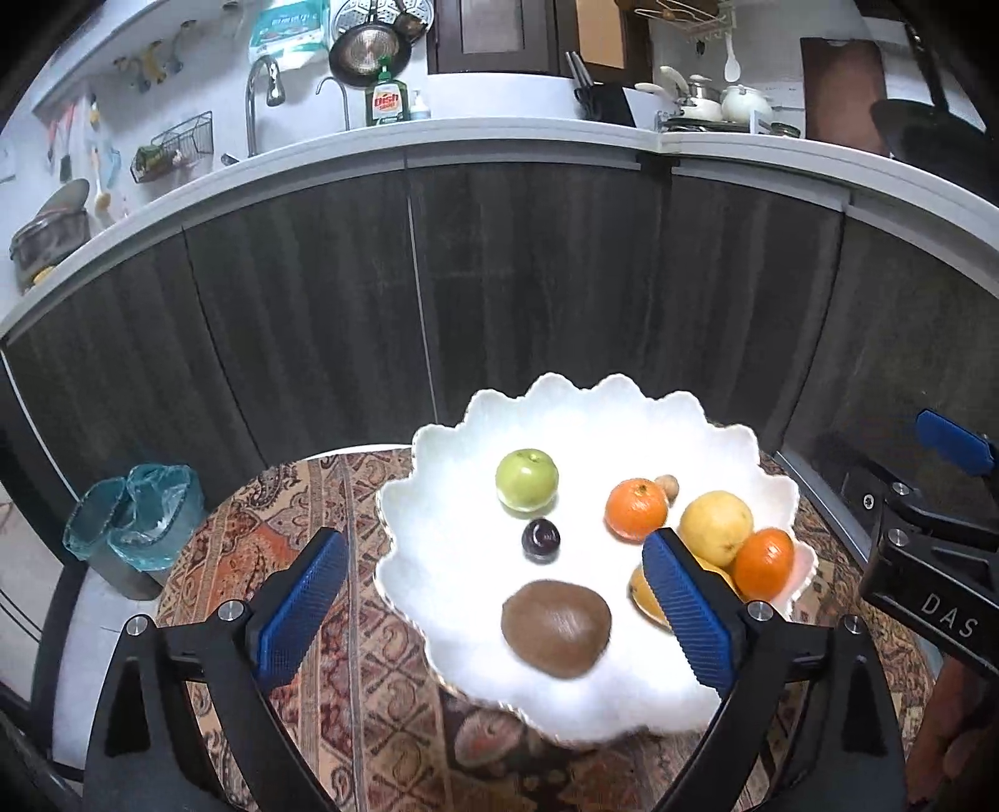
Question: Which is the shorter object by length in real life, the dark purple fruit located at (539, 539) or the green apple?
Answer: The dark purple fruit

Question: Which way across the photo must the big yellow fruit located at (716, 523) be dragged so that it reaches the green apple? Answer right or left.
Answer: Left

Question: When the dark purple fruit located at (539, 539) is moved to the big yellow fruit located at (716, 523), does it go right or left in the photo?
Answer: Right

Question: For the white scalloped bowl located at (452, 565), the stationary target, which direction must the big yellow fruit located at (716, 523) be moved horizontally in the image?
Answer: Left

